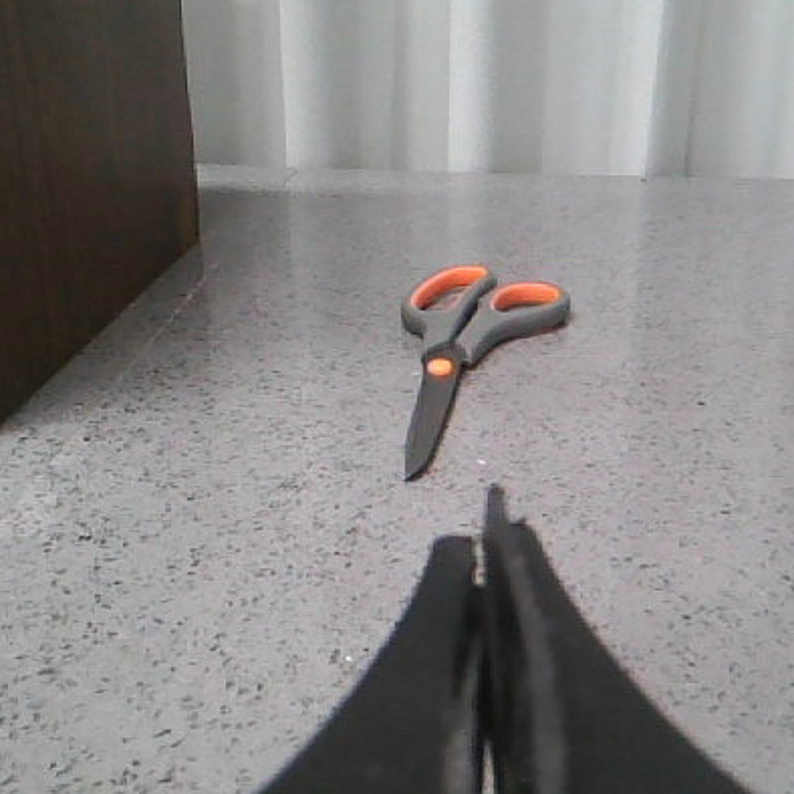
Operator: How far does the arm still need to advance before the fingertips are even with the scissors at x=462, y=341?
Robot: 30.3 cm.
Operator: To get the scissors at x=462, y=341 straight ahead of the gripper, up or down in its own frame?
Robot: Down.
